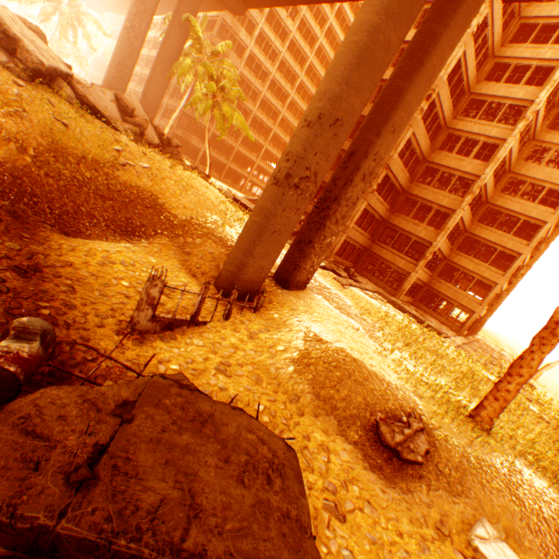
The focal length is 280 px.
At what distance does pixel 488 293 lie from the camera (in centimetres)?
2455

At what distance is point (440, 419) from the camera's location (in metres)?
7.27

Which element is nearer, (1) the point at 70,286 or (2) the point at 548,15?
(1) the point at 70,286

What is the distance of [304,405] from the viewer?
21.7 ft

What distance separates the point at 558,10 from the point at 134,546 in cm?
3557

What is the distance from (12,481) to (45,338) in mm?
2010

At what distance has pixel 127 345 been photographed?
18.6 feet

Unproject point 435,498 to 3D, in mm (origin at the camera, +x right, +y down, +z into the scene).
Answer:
(3205, 4498, 5746)

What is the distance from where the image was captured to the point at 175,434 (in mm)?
3396

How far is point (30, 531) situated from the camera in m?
1.96

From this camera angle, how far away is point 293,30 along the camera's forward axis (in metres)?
41.2

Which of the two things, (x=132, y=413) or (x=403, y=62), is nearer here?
(x=132, y=413)

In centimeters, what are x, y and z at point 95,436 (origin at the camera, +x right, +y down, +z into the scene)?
(-185, 158, 281)

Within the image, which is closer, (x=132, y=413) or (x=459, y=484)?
(x=132, y=413)

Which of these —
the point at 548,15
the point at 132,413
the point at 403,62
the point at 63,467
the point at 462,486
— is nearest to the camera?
the point at 63,467

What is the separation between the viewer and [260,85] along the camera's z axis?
4266 cm

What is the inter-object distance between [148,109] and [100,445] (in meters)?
30.5

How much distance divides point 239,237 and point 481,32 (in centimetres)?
2704

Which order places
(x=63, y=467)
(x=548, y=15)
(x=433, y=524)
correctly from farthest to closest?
(x=548, y=15), (x=433, y=524), (x=63, y=467)

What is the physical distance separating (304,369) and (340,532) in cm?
356

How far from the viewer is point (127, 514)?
7.52ft

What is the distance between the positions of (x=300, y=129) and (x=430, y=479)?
9954 mm

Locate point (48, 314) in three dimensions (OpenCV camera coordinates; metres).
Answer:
(-4.28, 0.64, 5.18)
